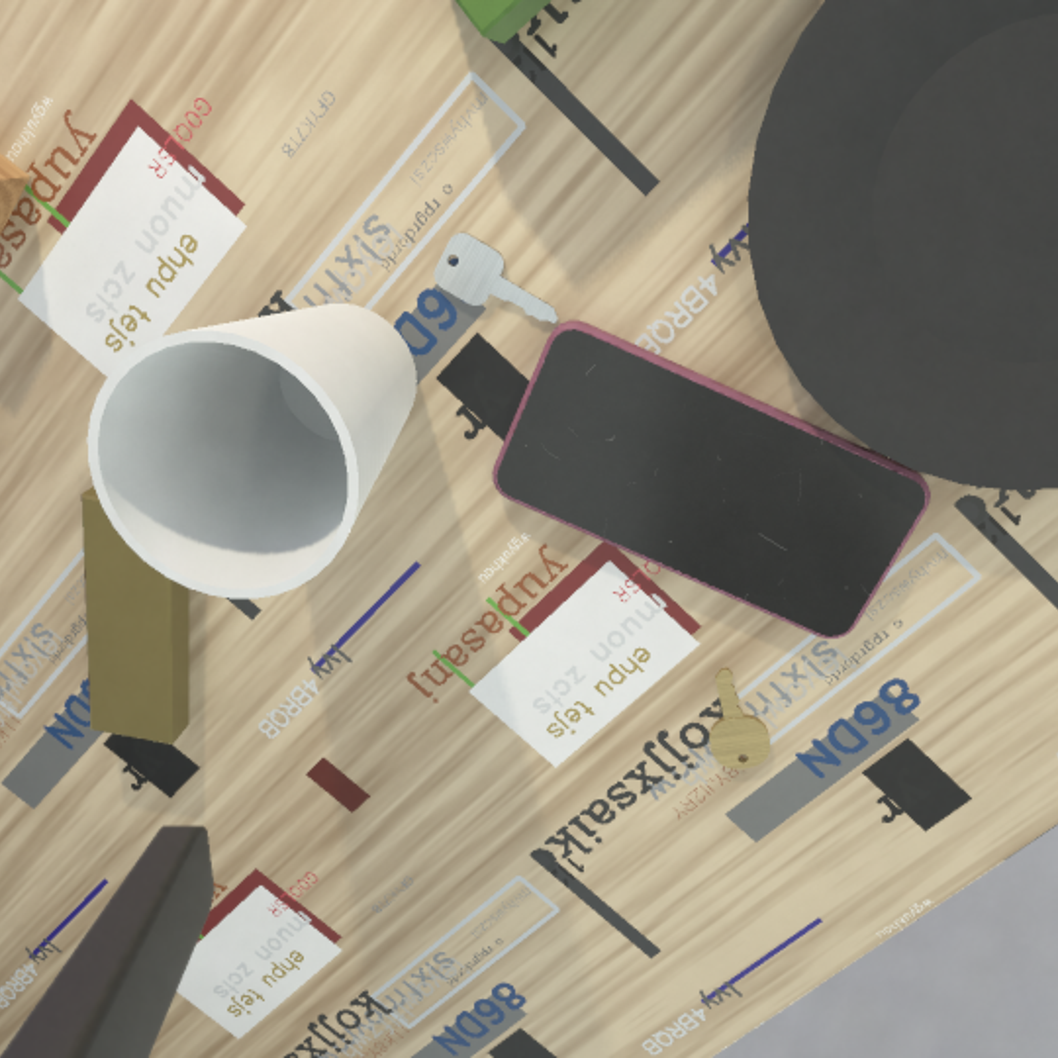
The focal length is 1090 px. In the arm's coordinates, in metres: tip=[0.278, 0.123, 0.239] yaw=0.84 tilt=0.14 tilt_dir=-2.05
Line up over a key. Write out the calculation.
Key: pixel (484, 277)
Where the gripper would land: (683, 317)
Error right in the image ≈ -0.069 m
Error up in the image ≈ 0.013 m
Image right, in the arm's axes = (cos(yaw), sin(yaw)) = (cos(0.84), sin(0.84)) = (0.667, 0.745)
Image up, in the arm's axes = (-sin(yaw), cos(yaw)) = (-0.745, 0.667)
Move = error right × image right + error up × image up = -0.069 × (0.667, 0.745) + 0.013 × (-0.745, 0.667) = (-0.056, -0.043) m
Target = tip + move = (0.278, 0.123) + (-0.056, -0.043) = (0.222, 0.080) m
Distance to move = √((-0.056)² + (-0.043)²) = 0.071 m
Lined up before moving (within 0.02 m)? 0.071 ≥ 0.02, so no
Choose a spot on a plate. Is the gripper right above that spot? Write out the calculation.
Plate: pixel (1015, 230)
Where the gripper would land: (683, 317)
Error right in the image ≈ 0.105 m
Error up in the image ≈ 0.031 m
Image right, in the arm's axes = (cos(yaw), sin(yaw)) = (cos(0.84), sin(0.84)) = (0.667, 0.745)
Image up, in the arm's axes = (-sin(yaw), cos(yaw)) = (-0.745, 0.667)
Move = error right × image right + error up × image up = 0.105 × (0.667, 0.745) + 0.031 × (-0.745, 0.667) = (0.047, 0.099) m
Target = tip + move = (0.278, 0.123) + (0.047, 0.099) = (0.325, 0.222) m
Distance to move = √(0.047² + 0.099²) = 0.110 m
Lined up (within 0.02 m)? 0.110 ≥ 0.02, so no
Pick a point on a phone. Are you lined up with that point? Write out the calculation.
Phone: pixel (708, 480)
Where the gripper would land: (683, 317)
Error right in the image ≈ 0.012 m
Error up in the image ≈ -0.057 m
Image right, in the arm's axes = (cos(yaw), sin(yaw)) = (cos(0.84), sin(0.84)) = (0.667, 0.745)
Image up, in the arm's axes = (-sin(yaw), cos(yaw)) = (-0.745, 0.667)
Move = error right × image right + error up × image up = 0.012 × (0.667, 0.745) + (-0.057) × (-0.745, 0.667) = (0.050, -0.029) m
Target = tip + move = (0.278, 0.123) + (0.050, -0.029) = (0.328, 0.094) m
Distance to move = √(0.050² + (-0.029)²) = 0.058 m
Lined up (within 0.02 m)? 0.058 ≥ 0.02, so no
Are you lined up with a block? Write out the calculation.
Block: pixel (134, 637)
Where the gripper would land: (683, 317)
Error right in the image ≈ -0.210 m
Error up in the image ≈ -0.128 m
Image right, in the arm's axes = (cos(yaw), sin(yaw)) = (cos(0.84), sin(0.84)) = (0.667, 0.745)
Image up, in the arm's axes = (-sin(yaw), cos(yaw)) = (-0.745, 0.667)
Move = error right × image right + error up × image up = -0.210 × (0.667, 0.745) + (-0.128) × (-0.745, 0.667) = (-0.045, -0.242) m
Target = tip + move = (0.278, 0.123) + (-0.045, -0.242) = (0.233, -0.119) m
Distance to move = √((-0.045)² + (-0.242)²) = 0.246 m
Lined up (within 0.02 m)? 0.246 ≥ 0.02, so no
